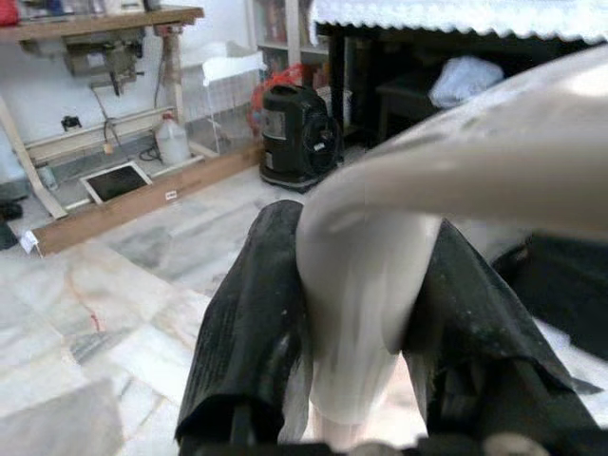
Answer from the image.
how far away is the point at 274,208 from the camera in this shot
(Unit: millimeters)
That's 92mm.

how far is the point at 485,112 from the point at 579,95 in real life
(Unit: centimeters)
Approximately 1.3cm.

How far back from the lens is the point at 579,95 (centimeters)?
About 5.7cm.

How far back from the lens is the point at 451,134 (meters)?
Around 0.066m.

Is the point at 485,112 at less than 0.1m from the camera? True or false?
true

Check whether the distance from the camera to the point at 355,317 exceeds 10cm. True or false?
false

